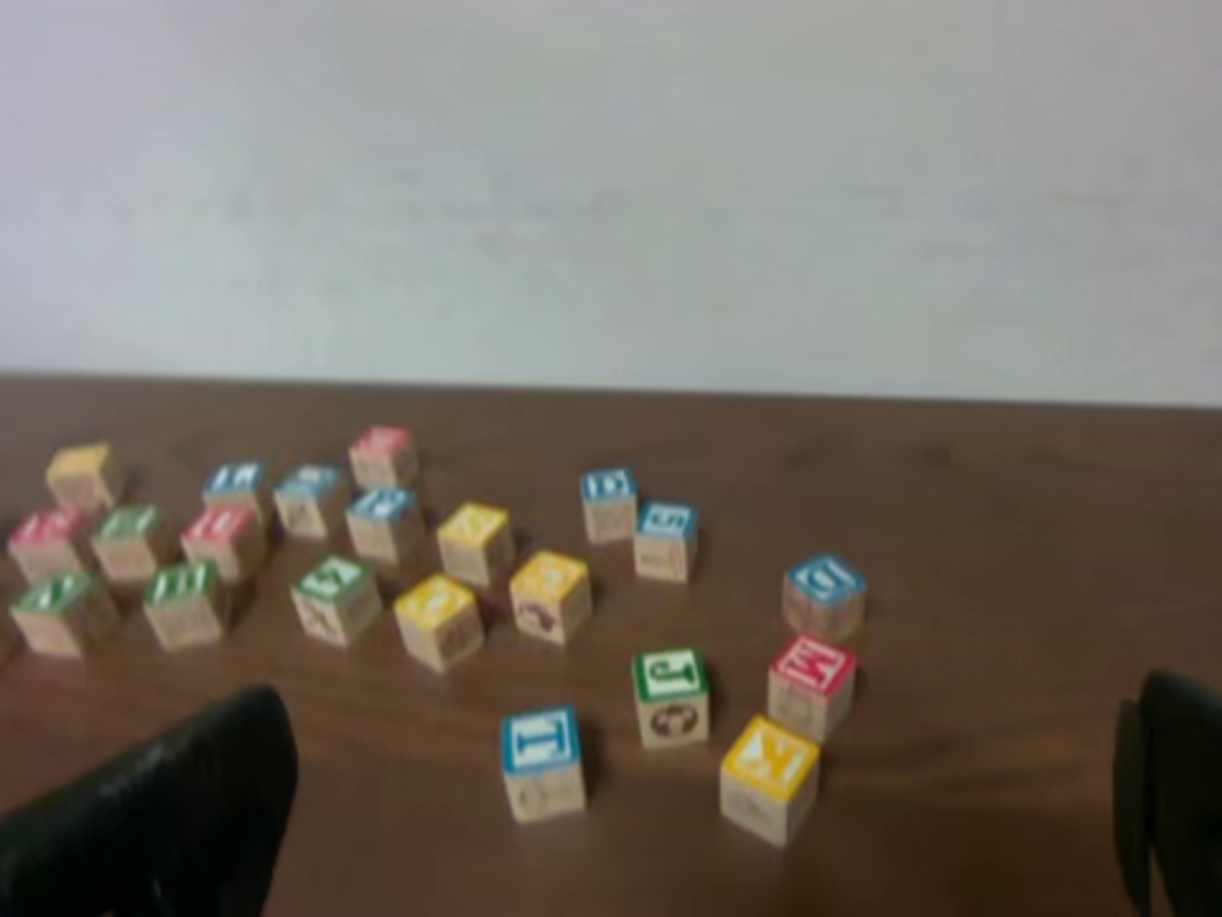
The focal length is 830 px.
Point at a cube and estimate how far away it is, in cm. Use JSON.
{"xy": [668, 673], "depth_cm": 36.3}
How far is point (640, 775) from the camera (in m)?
0.355
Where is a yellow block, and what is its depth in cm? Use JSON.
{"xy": [770, 760], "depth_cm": 32.4}
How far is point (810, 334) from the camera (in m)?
0.610
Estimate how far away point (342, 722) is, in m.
0.383
